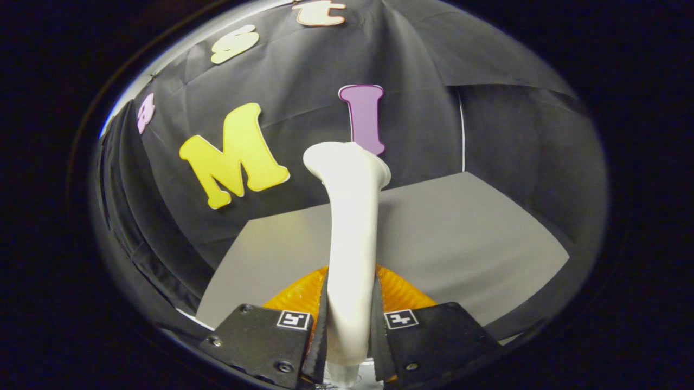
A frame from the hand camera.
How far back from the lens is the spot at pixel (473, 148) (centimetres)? The camera is 47.1 cm from the spot at pixel (473, 148).
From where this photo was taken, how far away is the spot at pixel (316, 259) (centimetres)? Maybe 21.4 cm.
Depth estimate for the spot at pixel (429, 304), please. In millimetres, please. 75 mm.
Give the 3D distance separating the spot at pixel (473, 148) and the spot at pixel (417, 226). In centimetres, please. Just about 47.1 cm.
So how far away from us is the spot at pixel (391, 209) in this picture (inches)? About 11.1 in from the camera.
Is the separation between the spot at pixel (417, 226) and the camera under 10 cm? No
